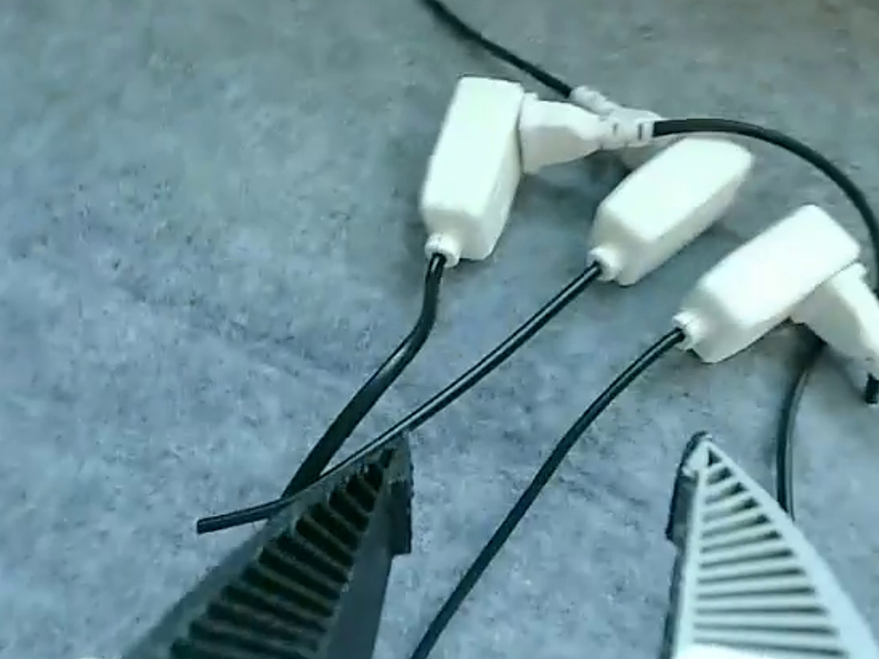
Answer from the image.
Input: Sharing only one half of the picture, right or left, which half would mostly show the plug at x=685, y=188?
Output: right
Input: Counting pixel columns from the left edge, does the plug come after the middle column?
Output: yes
